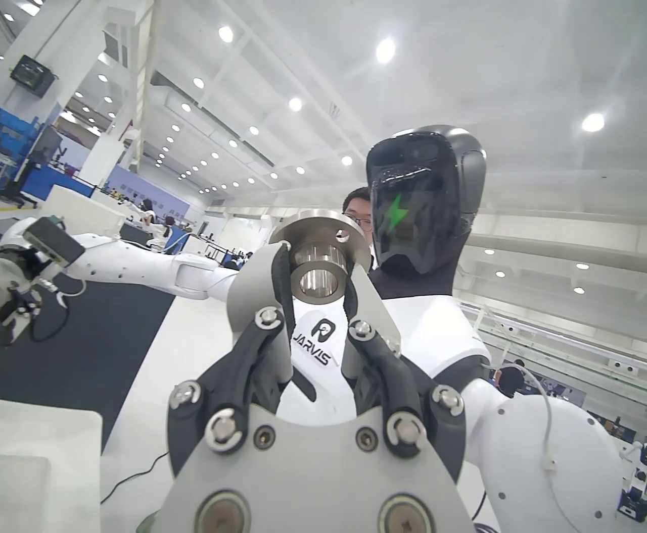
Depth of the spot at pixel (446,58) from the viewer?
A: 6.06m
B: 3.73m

B: 3.73m

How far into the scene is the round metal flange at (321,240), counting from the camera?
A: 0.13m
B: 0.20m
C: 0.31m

A: 0.13m

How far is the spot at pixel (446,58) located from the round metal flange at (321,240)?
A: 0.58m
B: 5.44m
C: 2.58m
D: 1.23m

B: 5.44m

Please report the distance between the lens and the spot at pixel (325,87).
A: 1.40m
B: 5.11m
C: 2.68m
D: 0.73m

B: 5.11m

